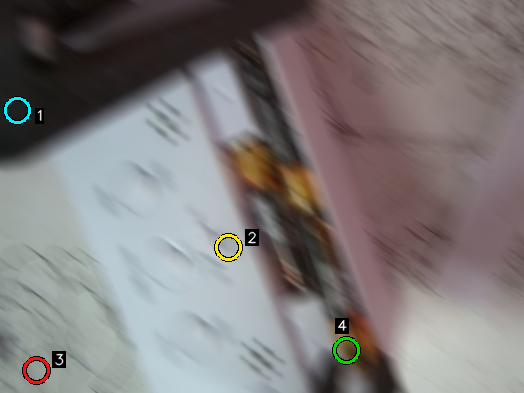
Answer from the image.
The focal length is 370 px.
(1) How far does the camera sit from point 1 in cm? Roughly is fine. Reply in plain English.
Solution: Looking through the camera, point 1 is about 7 cm away.
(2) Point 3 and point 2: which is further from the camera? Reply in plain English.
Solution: Looking at point 3 and point 2, the one further back is point 3.
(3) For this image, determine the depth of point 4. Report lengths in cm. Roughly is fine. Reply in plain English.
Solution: Judging by eye, point 4 is 11 cm from the camera.
